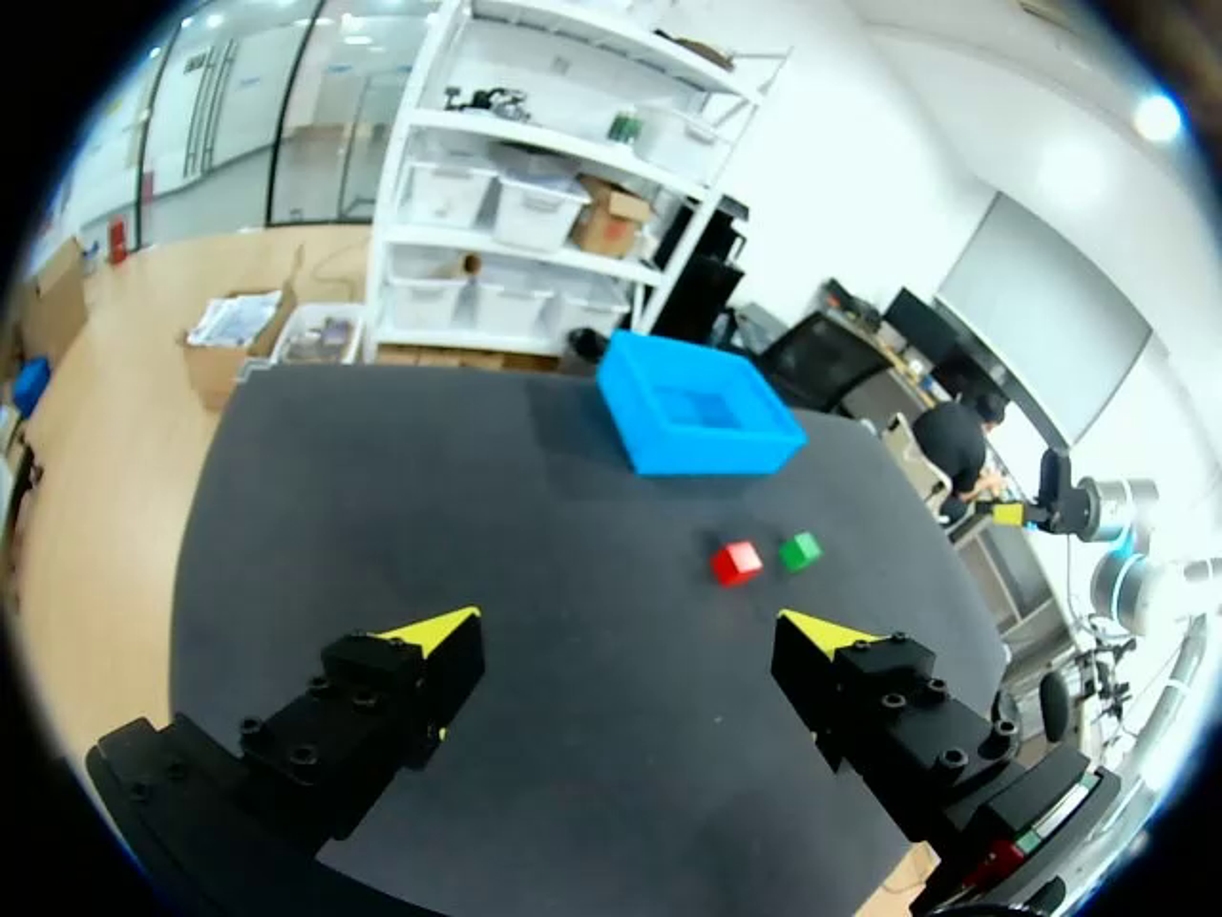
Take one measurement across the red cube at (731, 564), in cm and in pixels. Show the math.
Physical size ~ 4.5 cm
Edge pixels: (712, 573), (756, 554)
Size in pixels = sqrt((756 - 712)**2 + (573 - 554)**2) = 48 px
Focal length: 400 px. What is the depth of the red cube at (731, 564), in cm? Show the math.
Depth = focal length * physical size / size in pixels = 400 * 4.5 / 48 = 37.5 cm
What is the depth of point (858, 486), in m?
0.630
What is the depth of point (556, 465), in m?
0.374
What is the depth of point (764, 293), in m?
2.249
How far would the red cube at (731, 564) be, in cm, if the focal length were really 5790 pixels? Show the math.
Depth = focal length * physical size / size in pixels = 5790 * 4.5 / 48 = 542.8 cm
